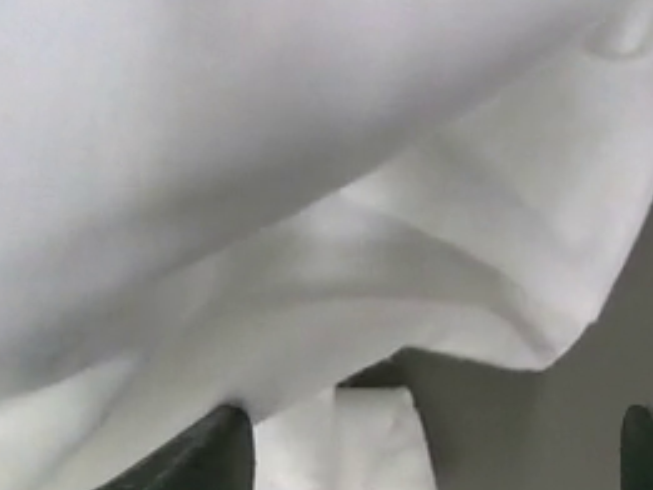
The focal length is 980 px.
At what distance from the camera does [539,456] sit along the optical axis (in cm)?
17.6

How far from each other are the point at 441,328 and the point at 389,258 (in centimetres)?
1.5

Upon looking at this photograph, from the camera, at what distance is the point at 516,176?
0.15m

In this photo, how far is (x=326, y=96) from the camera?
11.3 centimetres

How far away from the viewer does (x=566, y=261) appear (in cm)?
15.8

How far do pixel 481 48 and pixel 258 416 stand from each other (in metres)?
0.07

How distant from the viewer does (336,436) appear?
0.16m

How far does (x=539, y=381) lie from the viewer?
0.560ft

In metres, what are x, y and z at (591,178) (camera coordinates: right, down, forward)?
(0.042, -0.011, 0.153)

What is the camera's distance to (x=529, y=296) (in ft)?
0.53

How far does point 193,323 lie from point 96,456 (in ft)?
0.09

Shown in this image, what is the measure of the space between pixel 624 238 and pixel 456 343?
3.3 cm

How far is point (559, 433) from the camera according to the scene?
17.4cm

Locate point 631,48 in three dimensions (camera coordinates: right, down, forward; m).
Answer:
(0.047, -0.030, 0.146)

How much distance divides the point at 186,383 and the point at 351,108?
0.06 meters

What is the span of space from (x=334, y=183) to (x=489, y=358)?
0.06 m

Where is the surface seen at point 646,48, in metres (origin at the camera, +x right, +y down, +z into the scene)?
(0.049, -0.030, 0.146)

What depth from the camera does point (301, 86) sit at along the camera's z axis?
0.11m
